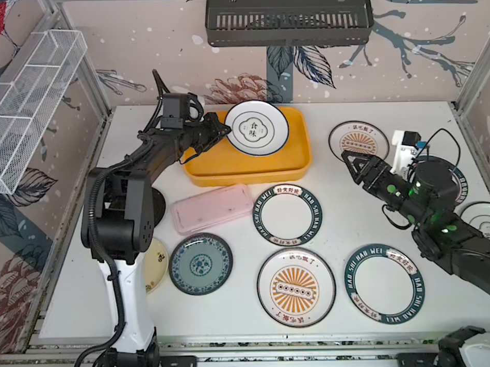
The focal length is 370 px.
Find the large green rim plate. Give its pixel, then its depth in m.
(385, 283), 0.856 m
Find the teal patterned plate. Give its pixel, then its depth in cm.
(200, 264), 89.3 cm
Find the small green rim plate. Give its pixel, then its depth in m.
(286, 214), 0.974 m
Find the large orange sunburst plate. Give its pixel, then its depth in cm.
(296, 288), 85.2 cm
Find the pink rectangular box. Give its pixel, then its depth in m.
(225, 204), 0.979 m
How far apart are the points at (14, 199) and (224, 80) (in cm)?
64.9
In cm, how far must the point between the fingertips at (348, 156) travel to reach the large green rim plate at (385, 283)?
31.4
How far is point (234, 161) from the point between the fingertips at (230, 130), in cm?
9.0
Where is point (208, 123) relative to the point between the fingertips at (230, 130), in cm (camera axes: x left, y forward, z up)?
4.6, -9.3, 1.3
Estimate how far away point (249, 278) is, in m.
0.865
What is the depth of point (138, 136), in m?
0.769
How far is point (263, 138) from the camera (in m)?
1.015
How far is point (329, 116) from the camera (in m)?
1.212
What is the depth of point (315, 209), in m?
0.973
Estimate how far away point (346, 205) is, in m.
0.970
